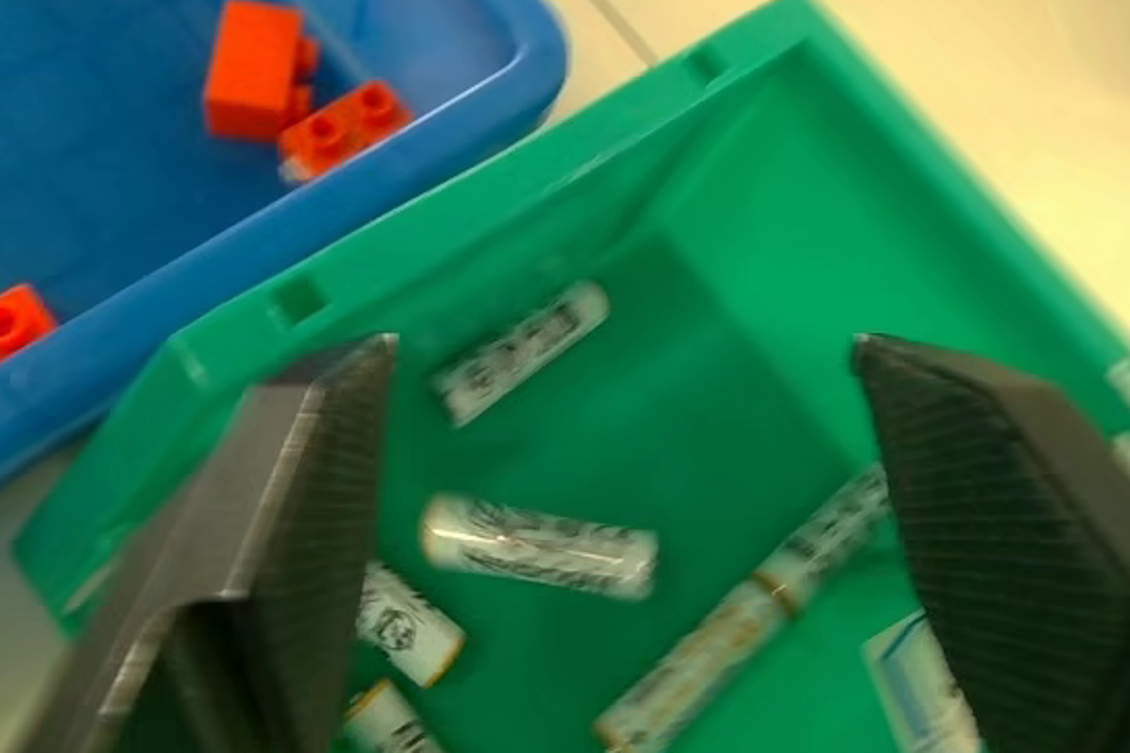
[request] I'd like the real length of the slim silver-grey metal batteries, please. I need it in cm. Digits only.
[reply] 5.7
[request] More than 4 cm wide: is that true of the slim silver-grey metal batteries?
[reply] No.
